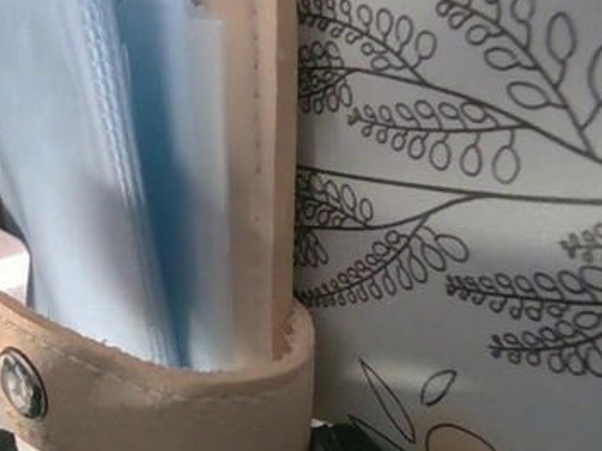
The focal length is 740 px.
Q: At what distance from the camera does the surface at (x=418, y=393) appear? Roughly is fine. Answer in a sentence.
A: That's 85mm.
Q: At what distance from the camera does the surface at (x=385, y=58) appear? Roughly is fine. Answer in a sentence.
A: That's 71mm.
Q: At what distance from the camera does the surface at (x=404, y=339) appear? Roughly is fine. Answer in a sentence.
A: That's 83mm.
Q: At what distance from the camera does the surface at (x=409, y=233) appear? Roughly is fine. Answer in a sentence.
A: That's 77mm.
